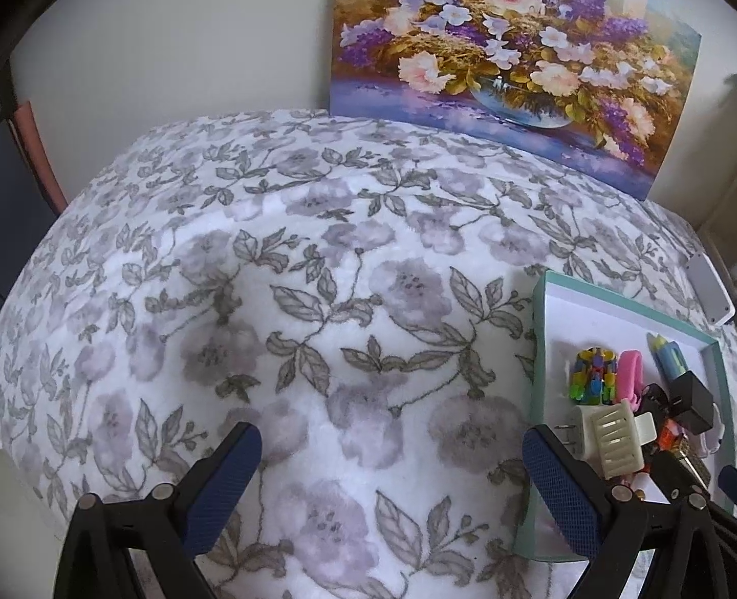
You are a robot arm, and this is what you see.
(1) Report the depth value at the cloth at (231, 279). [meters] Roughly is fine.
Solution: The cloth at (231, 279) lies at roughly 0.27 m from the camera.
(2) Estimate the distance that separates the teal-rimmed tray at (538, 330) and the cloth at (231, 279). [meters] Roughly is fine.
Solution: distance from the teal-rimmed tray at (538, 330) to the cloth at (231, 279) is roughly 0.27 m
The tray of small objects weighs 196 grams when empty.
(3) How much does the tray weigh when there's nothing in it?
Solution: The tray weighs 196 grams when empty.
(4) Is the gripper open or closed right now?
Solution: The gripper is open.
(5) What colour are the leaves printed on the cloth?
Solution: The leaves printed on the cloth are grey.
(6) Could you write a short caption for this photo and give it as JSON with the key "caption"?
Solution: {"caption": "A robot gripper over a flower-patterned cloth, with a tray of small objects and a floral painting nearby"}
